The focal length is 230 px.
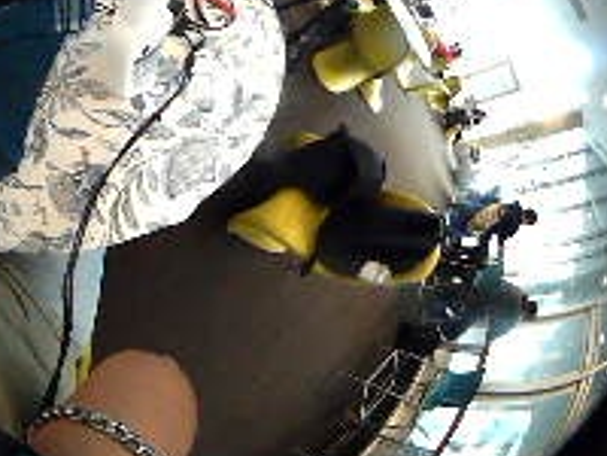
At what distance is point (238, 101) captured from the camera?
0.363 meters

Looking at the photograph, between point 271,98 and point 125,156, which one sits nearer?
point 125,156

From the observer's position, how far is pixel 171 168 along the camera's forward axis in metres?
0.292

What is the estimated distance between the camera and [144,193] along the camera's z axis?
26.9 cm

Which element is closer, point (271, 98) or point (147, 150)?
point (147, 150)

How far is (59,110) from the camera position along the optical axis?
16.5 centimetres

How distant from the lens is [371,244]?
0.845 m

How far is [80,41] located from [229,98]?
282 millimetres

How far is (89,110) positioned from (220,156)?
217 millimetres

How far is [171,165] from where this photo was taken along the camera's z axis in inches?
11.50

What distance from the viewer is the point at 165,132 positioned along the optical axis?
0.919 feet

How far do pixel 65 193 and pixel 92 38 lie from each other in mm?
252

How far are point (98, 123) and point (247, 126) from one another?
252 mm

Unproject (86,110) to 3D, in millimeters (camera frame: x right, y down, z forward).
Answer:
(-294, -141, 193)

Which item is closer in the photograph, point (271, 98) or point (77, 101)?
point (77, 101)

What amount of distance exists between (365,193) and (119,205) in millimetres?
802

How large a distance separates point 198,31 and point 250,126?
0.217 m

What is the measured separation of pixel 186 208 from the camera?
0.316 m

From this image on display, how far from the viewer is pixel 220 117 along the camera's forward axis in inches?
13.39

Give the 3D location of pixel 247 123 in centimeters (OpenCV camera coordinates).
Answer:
(-10.0, -18.9, 37.8)

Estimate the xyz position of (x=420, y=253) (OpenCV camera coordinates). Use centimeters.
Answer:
(42.8, 11.1, 83.1)
